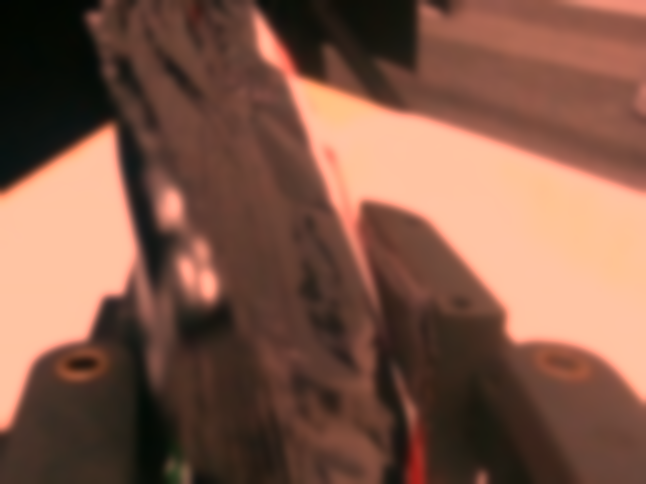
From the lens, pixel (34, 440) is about six centimetres away.
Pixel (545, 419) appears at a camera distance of seven centimetres.
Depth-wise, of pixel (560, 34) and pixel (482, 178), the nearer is pixel (482, 178).
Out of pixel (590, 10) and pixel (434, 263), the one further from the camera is pixel (590, 10).
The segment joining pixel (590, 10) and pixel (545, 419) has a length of one hundred seventy-five centimetres.
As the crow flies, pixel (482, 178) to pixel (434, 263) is eighteen centimetres.
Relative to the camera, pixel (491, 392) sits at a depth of eight centimetres.
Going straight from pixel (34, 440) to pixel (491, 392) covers five centimetres.
